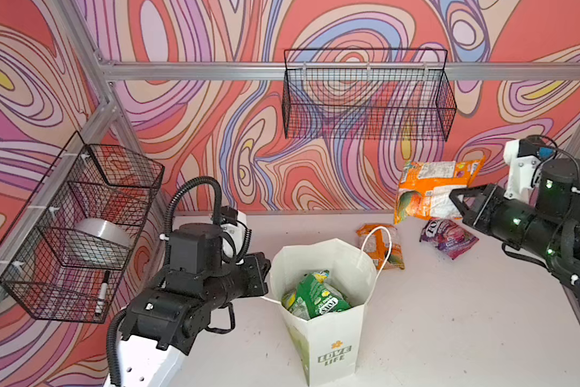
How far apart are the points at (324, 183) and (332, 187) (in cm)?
2.7
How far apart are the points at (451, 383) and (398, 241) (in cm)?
41.4
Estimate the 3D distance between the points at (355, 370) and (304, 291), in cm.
22.4
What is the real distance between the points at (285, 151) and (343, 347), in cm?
59.8
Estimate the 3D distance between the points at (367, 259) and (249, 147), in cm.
52.8
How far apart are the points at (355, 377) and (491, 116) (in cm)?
76.0
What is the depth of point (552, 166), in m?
0.458
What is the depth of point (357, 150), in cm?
112.4
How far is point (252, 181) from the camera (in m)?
1.191
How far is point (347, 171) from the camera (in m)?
1.176
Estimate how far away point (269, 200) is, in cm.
124.6
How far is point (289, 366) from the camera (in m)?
0.913
